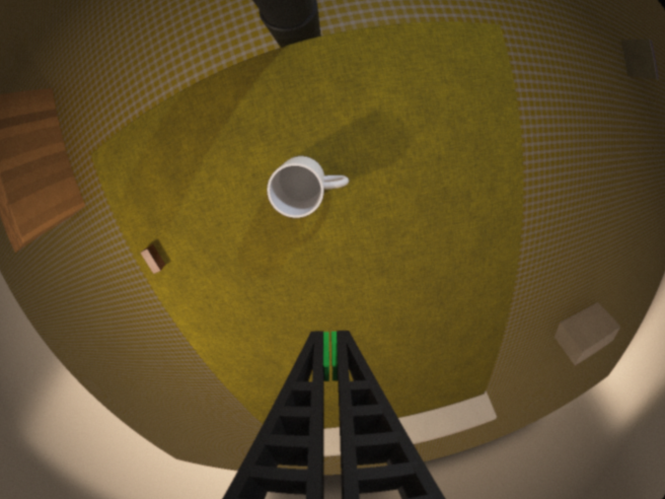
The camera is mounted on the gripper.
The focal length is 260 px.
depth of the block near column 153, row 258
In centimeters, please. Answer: Approx. 45.5 centimeters.
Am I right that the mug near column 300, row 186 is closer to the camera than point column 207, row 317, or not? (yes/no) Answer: Yes.
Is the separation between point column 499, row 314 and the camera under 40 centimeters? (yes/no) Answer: No.
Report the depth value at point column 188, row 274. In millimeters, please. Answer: Approx. 499 millimeters.
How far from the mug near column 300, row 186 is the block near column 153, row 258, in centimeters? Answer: Approx. 34.7 centimeters.
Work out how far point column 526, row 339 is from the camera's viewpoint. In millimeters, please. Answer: Approx. 1624 millimeters.
